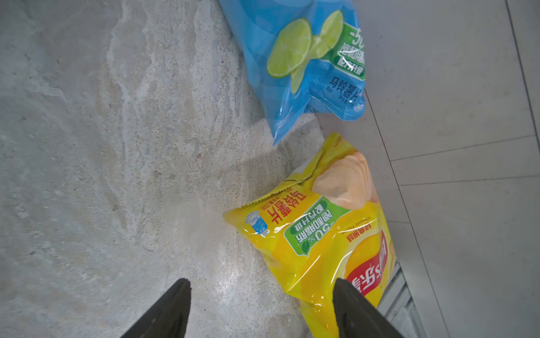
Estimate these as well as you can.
Determine the left-right offset of the yellow bag near (315, 239) from the fingertips. Use centimetres. Number only. Use signs: + is right. -> 4.6
The blue lime bag near (297, 58) within 9cm of the fingers' ends? Write 1 for yes and 0 for no. -> 0
How far ahead of the fingertips, along the approach axis, is the yellow bag near (315, 239) (centimetres)? Number only. -> 6.5
